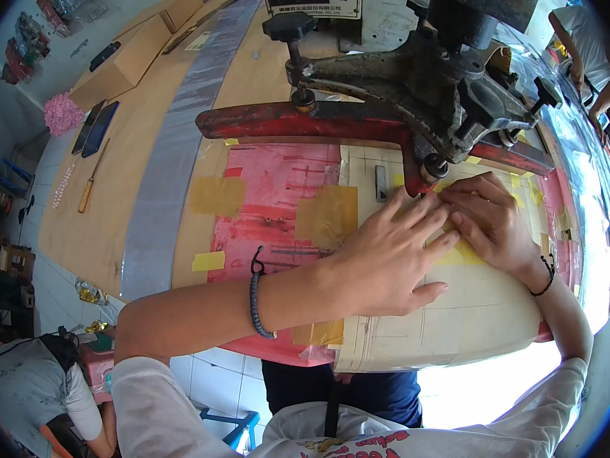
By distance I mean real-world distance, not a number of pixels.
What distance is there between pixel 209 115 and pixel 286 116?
93 millimetres

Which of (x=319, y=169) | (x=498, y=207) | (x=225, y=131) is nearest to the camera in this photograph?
(x=498, y=207)

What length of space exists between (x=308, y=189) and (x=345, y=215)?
0.053 meters

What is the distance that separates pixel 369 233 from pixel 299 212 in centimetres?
8.5

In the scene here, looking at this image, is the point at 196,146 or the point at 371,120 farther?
the point at 196,146

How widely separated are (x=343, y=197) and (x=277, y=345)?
0.572 feet

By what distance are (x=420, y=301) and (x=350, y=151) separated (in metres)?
0.189

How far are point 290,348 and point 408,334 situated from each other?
12.5 cm

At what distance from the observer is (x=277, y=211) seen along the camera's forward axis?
26.1 cm

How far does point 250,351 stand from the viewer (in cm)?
22.3

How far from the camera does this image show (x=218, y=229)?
259 mm

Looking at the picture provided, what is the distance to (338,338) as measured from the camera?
218 millimetres

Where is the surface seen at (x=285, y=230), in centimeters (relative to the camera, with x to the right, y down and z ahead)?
(-2.1, 0.2, 25.6)

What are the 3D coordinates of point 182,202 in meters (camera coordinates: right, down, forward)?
(-0.158, -0.034, 0.271)

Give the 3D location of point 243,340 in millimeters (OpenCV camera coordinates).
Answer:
(-66, 121, 227)

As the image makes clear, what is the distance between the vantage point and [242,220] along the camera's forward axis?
259 mm

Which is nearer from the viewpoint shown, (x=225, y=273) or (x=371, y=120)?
(x=371, y=120)

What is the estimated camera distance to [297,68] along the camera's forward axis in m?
0.154

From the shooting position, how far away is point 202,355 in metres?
1.019

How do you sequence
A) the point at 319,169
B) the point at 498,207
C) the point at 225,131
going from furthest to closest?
1. the point at 319,169
2. the point at 225,131
3. the point at 498,207

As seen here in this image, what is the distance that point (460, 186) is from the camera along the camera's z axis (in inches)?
8.89

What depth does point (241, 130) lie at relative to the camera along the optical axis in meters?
0.237

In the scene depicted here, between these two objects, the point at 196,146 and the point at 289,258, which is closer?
the point at 289,258
